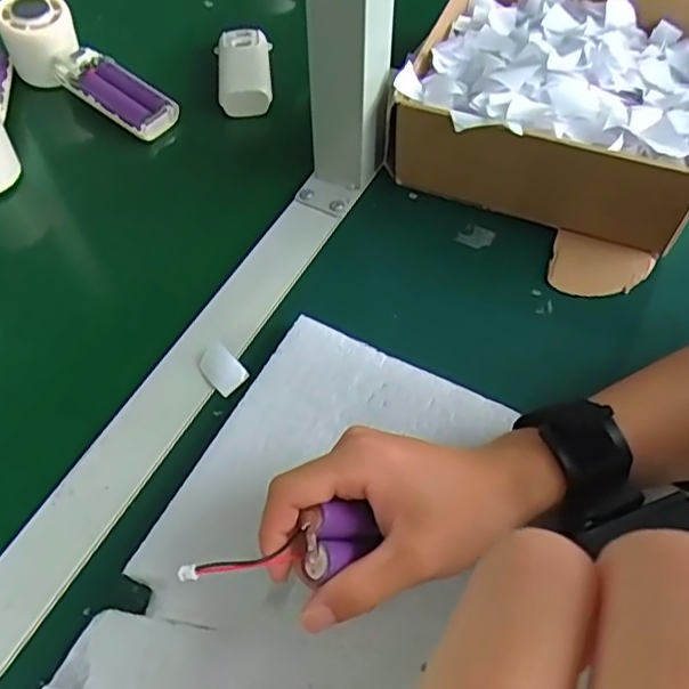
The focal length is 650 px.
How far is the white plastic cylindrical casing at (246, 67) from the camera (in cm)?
55.2
